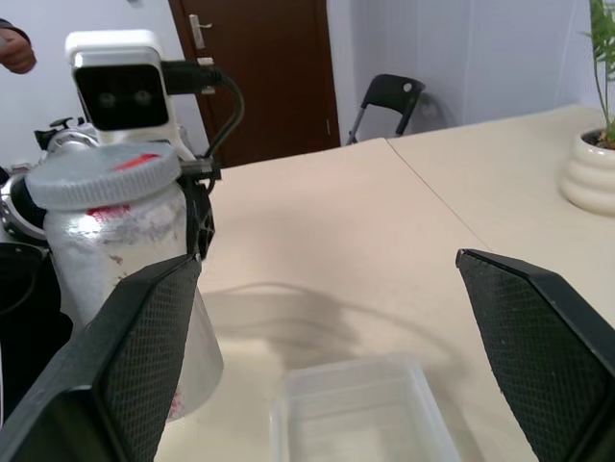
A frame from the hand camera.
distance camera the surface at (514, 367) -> 7.6 centimetres
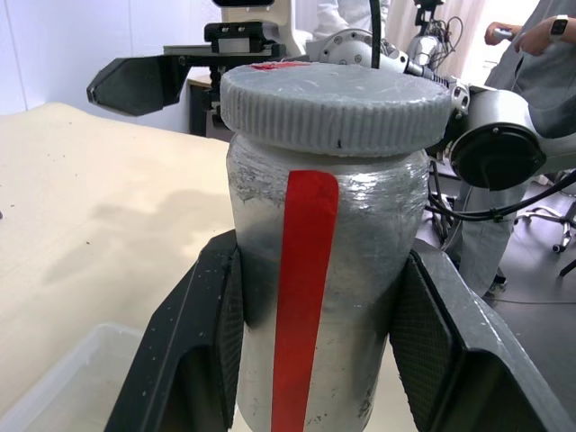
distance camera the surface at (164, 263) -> 33.6 centimetres
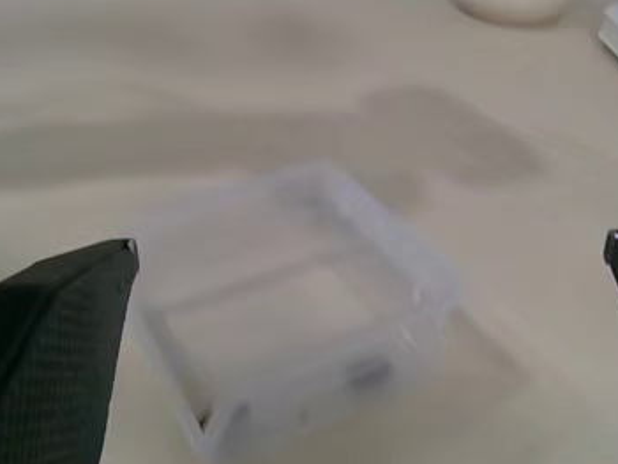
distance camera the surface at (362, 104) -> 43.5 centimetres
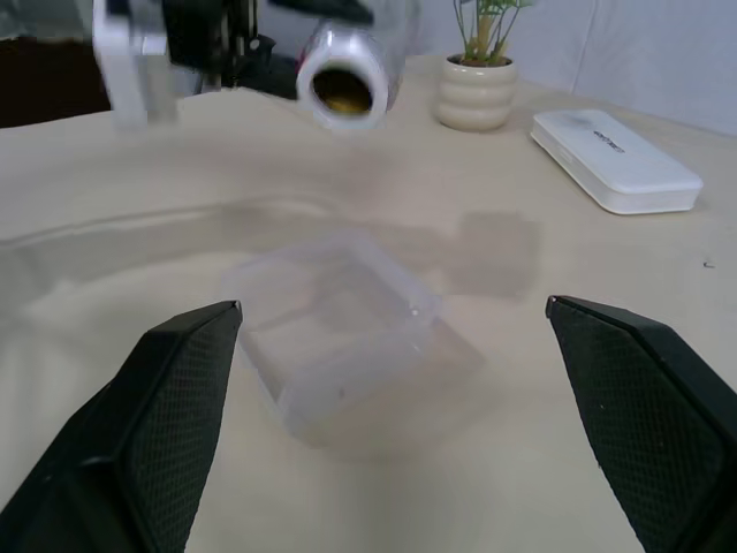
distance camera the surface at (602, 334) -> 8.1 centimetres
